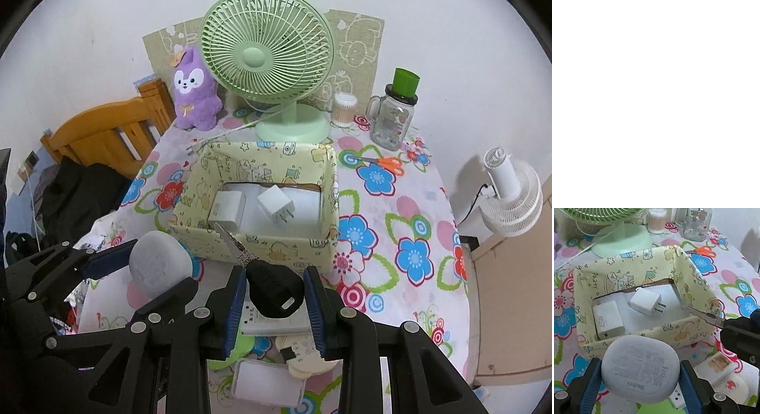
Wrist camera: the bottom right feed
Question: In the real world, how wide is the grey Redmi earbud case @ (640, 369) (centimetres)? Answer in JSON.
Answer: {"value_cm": 4.9}

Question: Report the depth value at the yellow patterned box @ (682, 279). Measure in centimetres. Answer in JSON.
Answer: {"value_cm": 30.2}

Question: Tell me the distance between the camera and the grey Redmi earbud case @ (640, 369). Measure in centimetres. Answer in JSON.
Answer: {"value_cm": 10.2}

